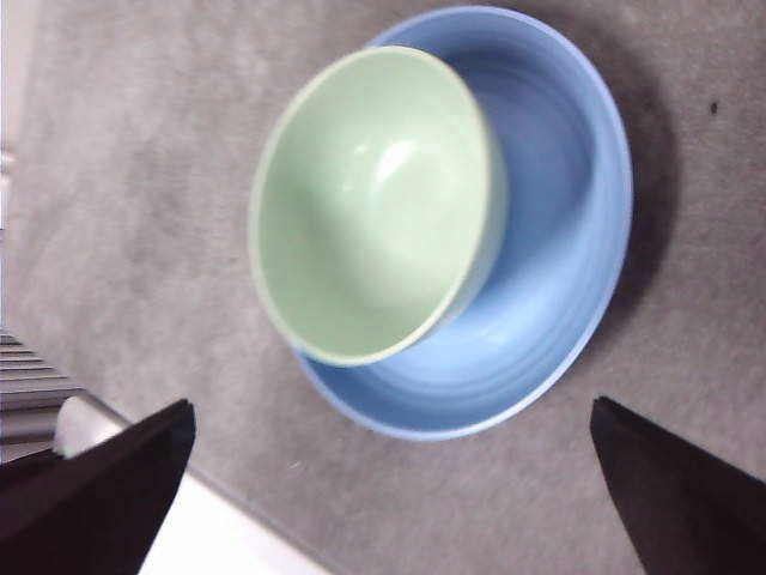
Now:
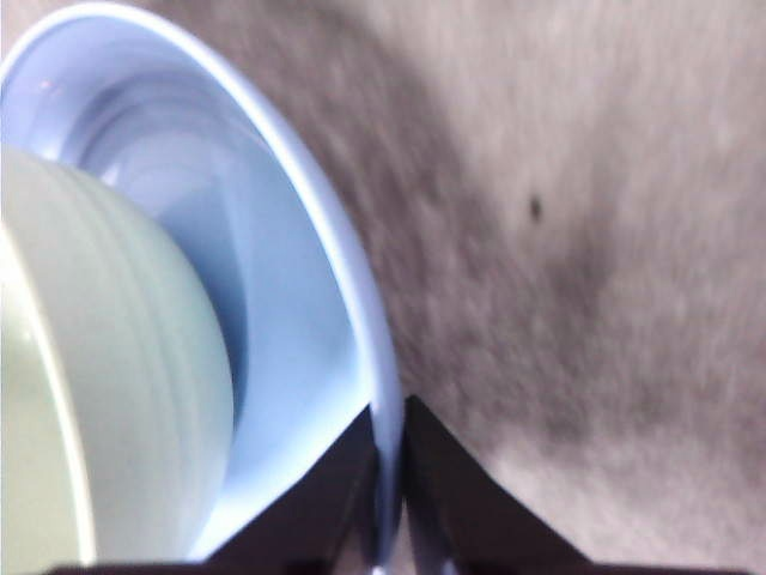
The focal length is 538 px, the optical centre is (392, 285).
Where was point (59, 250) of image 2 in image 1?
[461, 91]
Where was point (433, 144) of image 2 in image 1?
[654, 77]
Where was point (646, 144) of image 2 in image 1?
out of view
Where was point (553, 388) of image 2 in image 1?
[712, 207]
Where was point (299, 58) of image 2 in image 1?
[570, 34]
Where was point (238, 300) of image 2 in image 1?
hidden
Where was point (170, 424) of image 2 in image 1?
[489, 198]
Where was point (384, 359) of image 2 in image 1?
[625, 170]
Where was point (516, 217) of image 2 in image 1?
[701, 114]
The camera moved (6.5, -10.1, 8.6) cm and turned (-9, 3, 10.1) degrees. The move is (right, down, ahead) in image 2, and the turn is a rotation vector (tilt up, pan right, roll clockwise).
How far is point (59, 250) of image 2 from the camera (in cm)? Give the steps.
In image 1: (461, 91)
Lens distortion: small
With the camera's turn undone = (461, 91) rotated by (9, -3, -10.1) degrees = (391, -17)
Disparity in x = 391 - 59 = 332 px
Pixels from centre = 391 - 392 = -1 px
Depth = (focal length * move right - pixels from centre * move ahead) / disparity = (538 * 6.5 - (-1) * 8.6) / 332 = (3497 - (-8.6)) / 332 = 3505.6 / 332 = 10.6 cm
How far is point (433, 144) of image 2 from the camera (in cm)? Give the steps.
In image 1: (654, 77)
Lens distortion: small
With the camera's turn undone = (654, 77) rotated by (9, -3, -10.1) degrees = (590, -65)
Disparity in y = -65 - 144 = -209 px
Pixels from centre = -65 - 285 = -350 px
Depth = (focal length * move down - pixels from centre * move ahead) / disparity = (538 * (-10.1) - (-350) * 8.6) / (-209) = (-5433.8 - (-3010)) / (-209) = -2423.8 / (-209) = 11.6 cm
